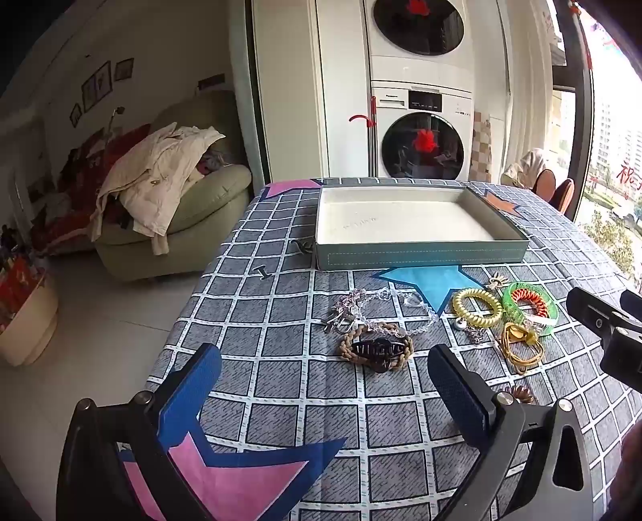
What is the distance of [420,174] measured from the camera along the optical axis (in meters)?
1.299

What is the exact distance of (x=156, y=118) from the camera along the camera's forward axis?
3.999 ft

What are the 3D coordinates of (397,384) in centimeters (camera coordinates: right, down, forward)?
(5.6, 8.4, 17.0)

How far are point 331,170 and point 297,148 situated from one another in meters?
0.403

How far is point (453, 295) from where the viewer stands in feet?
0.784

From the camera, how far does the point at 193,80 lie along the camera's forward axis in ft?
4.548

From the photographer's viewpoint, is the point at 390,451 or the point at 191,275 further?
the point at 191,275

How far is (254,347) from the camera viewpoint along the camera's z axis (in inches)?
8.41

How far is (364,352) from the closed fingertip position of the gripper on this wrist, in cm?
7.1

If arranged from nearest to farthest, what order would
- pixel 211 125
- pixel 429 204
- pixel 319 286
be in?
1. pixel 319 286
2. pixel 429 204
3. pixel 211 125

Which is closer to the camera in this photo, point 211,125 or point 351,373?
point 351,373

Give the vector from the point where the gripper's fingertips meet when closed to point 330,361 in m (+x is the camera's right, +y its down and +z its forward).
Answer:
(0.006, 0.036, 0.062)

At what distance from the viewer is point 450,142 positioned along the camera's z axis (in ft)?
3.773

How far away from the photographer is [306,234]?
14.39 inches

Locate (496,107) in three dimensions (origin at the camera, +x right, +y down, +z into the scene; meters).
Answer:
(1.135, -1.098, 1.045)

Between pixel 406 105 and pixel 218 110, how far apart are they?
3.519 ft

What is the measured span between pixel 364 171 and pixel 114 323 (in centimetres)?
170.4

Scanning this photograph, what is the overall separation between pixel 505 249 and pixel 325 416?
0.956ft

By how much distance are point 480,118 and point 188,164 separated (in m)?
1.626

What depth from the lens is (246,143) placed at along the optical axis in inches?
42.35

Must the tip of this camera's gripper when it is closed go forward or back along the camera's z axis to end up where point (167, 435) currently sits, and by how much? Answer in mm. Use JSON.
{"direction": "back", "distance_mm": 77}

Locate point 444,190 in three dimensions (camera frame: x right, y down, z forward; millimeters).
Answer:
(236, -163, 423)

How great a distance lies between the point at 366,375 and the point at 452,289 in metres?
0.141

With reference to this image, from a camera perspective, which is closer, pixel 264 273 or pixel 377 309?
pixel 377 309

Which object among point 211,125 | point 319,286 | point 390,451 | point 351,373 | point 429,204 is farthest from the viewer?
point 211,125

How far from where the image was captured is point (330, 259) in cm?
27.8

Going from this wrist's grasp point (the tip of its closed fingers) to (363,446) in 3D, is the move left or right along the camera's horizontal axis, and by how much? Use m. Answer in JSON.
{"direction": "right", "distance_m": 0.027}
